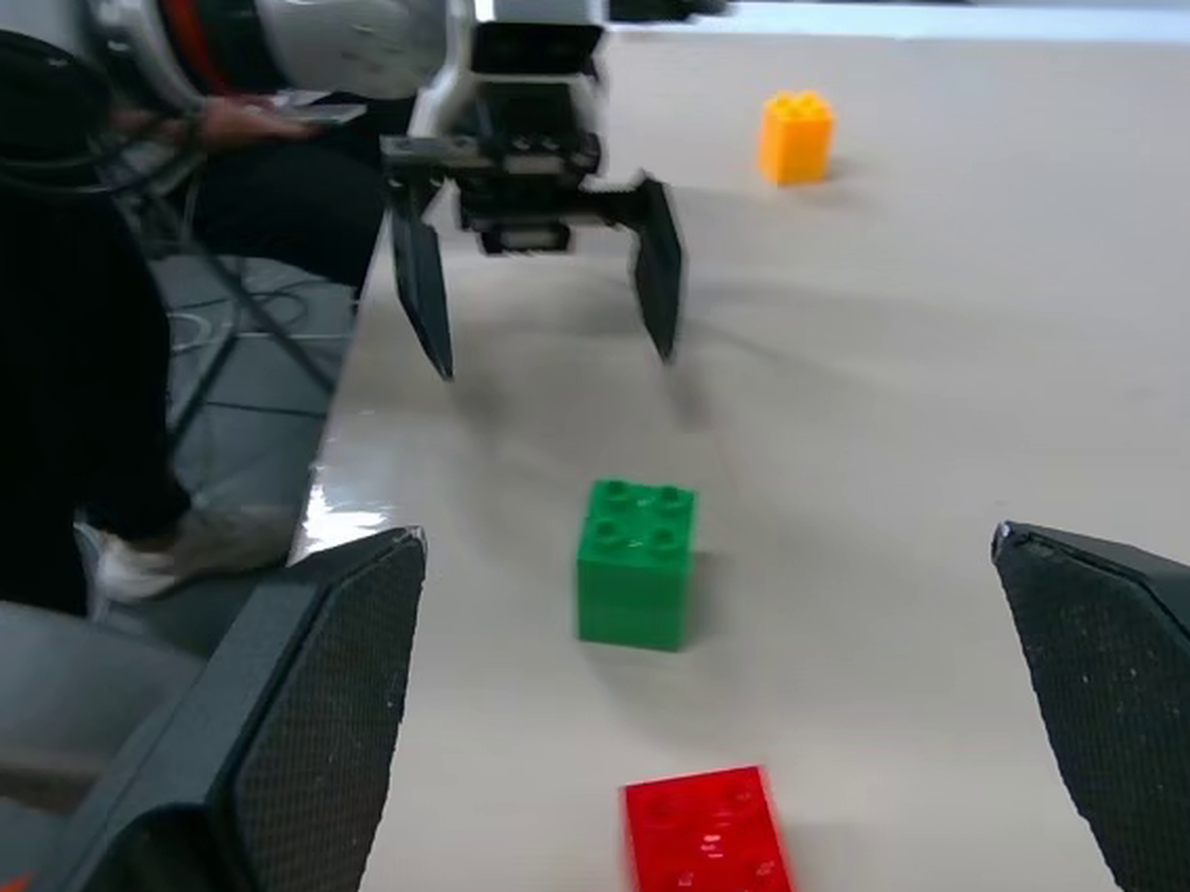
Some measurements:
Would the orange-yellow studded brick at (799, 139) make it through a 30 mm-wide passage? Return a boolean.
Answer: false
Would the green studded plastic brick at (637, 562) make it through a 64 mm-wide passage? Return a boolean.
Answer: true
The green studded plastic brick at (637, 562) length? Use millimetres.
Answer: 46
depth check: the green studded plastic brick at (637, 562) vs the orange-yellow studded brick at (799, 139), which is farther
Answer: orange-yellow studded brick
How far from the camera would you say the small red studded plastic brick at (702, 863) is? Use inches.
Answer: 6.2
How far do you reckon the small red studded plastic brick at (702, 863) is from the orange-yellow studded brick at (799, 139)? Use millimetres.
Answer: 395
